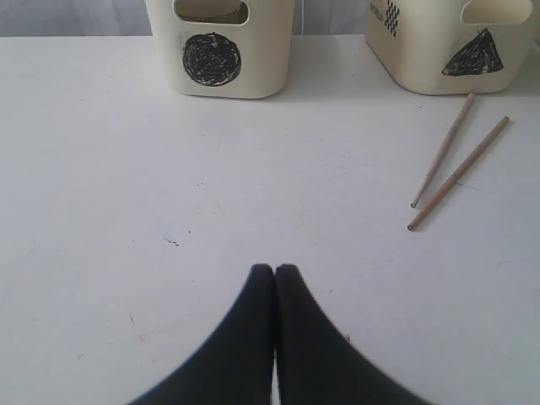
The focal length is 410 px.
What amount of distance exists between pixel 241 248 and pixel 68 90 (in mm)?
345

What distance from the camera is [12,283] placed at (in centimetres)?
29.6

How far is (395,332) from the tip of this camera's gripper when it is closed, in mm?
183

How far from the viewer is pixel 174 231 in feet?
1.105

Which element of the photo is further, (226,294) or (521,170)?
(521,170)

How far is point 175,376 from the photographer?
0.218 ft

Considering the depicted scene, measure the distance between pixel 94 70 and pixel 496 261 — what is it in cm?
52.4

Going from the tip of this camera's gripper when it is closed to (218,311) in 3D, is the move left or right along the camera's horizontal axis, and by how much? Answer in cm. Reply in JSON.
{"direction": "left", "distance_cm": 3.6}

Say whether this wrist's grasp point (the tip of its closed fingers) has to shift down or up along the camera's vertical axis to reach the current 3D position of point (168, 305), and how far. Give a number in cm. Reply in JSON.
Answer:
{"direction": "down", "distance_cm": 5.1}

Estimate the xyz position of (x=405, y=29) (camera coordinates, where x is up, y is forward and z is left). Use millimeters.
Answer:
(182, 495, -161)

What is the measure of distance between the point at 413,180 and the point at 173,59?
0.962 feet

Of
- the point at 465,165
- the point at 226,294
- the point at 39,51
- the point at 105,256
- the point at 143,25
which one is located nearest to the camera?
the point at 226,294

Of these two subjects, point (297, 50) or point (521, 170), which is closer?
point (521, 170)

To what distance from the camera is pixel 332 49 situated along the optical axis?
63.3 centimetres

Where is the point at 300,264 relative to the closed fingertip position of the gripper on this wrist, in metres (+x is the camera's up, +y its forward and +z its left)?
(-0.029, 0.192, -0.022)

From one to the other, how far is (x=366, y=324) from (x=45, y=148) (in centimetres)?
35.1

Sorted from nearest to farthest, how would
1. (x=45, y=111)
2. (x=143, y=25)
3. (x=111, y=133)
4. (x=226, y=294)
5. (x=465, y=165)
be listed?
(x=226, y=294) → (x=465, y=165) → (x=111, y=133) → (x=45, y=111) → (x=143, y=25)

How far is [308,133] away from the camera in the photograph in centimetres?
45.3

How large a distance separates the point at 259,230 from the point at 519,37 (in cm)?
38.3

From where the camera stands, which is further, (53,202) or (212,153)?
(212,153)

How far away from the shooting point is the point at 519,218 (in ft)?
1.166

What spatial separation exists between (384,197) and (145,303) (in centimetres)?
21.9

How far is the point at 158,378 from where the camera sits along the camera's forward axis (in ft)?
0.810

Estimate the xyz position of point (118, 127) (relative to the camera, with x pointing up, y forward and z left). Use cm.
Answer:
(6.1, 45.8, 16.5)

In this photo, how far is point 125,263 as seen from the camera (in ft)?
1.022

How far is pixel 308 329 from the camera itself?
82 mm

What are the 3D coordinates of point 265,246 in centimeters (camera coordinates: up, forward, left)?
(-4.9, 32.5, 0.3)
